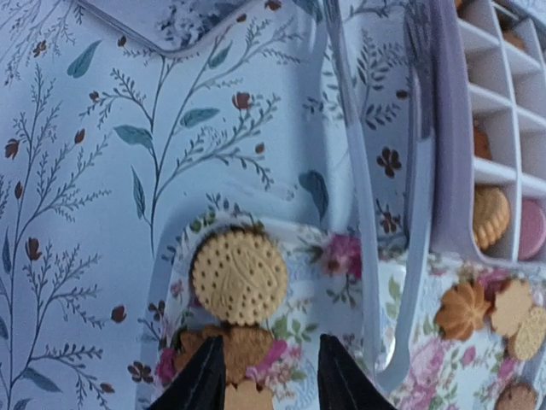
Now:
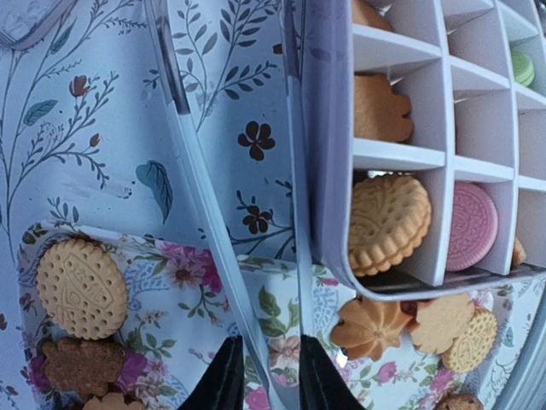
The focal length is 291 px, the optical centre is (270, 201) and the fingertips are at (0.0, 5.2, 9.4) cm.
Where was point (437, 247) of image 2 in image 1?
[513, 237]
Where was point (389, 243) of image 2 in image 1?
[488, 225]
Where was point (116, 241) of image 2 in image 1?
[290, 232]
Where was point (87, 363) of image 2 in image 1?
[234, 348]
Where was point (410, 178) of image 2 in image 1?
[494, 188]
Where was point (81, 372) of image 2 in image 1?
[225, 359]
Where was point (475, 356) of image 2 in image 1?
[532, 345]
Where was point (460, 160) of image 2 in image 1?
[525, 176]
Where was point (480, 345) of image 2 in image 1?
[536, 335]
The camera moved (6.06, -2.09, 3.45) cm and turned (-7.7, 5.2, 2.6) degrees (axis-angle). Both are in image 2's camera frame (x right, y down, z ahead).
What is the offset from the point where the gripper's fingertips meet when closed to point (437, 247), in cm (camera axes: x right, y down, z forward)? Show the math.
Same point in image 1: (513, 237)
Lens distortion: large, but it has little effect on this depth
Without the rotation = (513, 237) rotated by (7.7, -5.2, -2.6) degrees = (471, 187)
Shift in y = 187 − 247 = -60 px
Pixels from centre = 187 − 201 = -14 px
Depth = (focal length × move down − pixels from centre × move ahead) ÷ shift = (291 × (-2.09) − (-14) × 3.45) ÷ (-60) = (-608.19 − (-48.3)) ÷ (-60) = -559.89 ÷ (-60) = 9.3 cm
Right of the camera ≈ 6.1 cm
Down from the camera ≈ 1.7 cm
From the fingertips = (right, down, depth) − fingertips = (6.1, 1.7, 9.3) − (0.0, 5.2, 9.4) = (6.1, -3.5, -0.1) cm
Between the fingers? no
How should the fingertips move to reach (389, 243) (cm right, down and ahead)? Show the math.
Same point in image 1: (488, 225)
Lens distortion: too large to triangulate
Depth ≈ 8.8 cm
Right of the camera ≈ 3.8 cm
Down from the camera ≈ 1.4 cm
From the fingertips = (right, down, depth) − fingertips = (3.8, 1.4, 8.8) − (0.0, 5.2, 9.4) = (3.8, -3.8, -0.6) cm
Between the fingers? no
